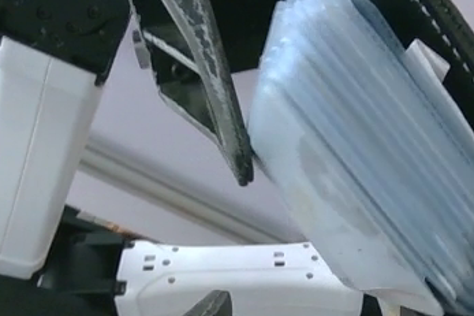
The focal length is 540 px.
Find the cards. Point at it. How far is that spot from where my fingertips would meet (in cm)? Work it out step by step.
Where the fingertips would meet: pixel (314, 297), depth ≈ 15.0 cm
Cards: pixel (377, 190), depth ≈ 10.1 cm
Forward = object depth - fingertip depth = 10.1 - 15.0 = -4.9 cm
Right of the fingertips ≈ 1.2 cm
Down from the fingertips ≈ -2.5 cm
Distance = √(forward² + right² + down²) = √((-4.9)² + 1.2² + (-2.5)²) = 5.6 cm
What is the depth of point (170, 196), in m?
0.76
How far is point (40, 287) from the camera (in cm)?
38.9
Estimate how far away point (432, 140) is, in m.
0.10
